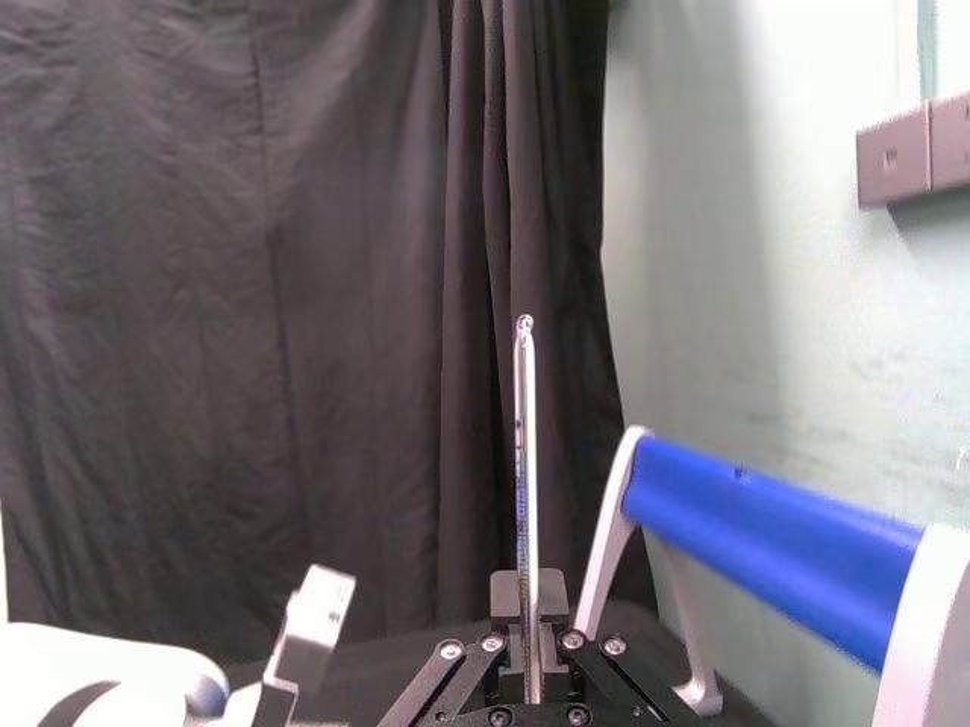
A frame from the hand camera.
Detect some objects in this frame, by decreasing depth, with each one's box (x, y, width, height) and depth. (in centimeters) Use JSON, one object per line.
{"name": "black curtain", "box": [0, 0, 621, 660], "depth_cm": 120.1}
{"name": "brown electrical switch box", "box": [856, 105, 76, 102], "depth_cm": 62.7}
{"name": "blue and white rack", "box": [574, 427, 396, 300], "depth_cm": 27.1}

